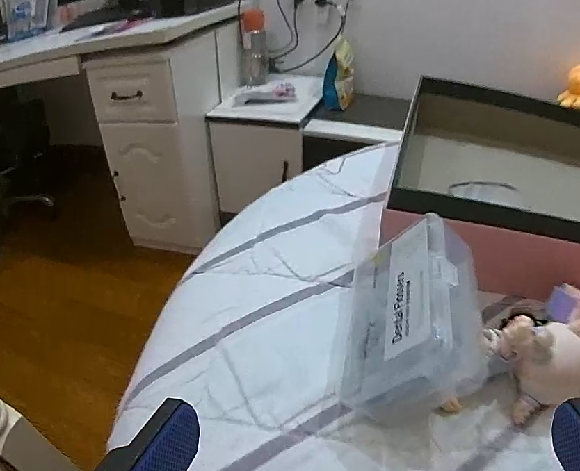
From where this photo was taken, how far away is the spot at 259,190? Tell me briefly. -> That's 1.34 metres.
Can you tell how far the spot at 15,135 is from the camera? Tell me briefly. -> Close to 1.44 metres.
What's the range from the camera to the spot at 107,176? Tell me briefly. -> About 1.89 metres from the camera.
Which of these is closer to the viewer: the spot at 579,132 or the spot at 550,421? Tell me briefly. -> That's the spot at 550,421.
